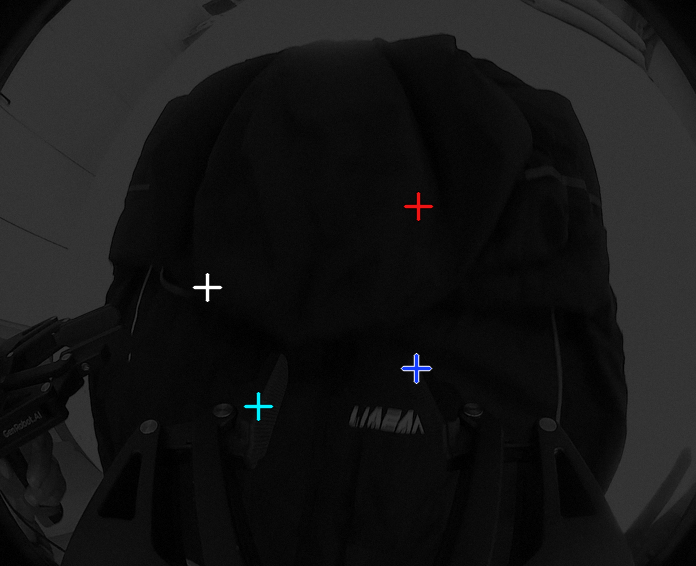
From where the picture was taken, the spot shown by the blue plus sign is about 0.102 m away.
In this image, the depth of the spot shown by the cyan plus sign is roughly 0.079 m.
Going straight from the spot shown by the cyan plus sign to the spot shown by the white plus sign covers 0.103 m.
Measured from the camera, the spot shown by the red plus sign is 0.139 m away.
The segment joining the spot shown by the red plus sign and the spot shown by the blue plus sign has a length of 0.088 m.
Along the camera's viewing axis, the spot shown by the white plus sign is 0.153 m out.
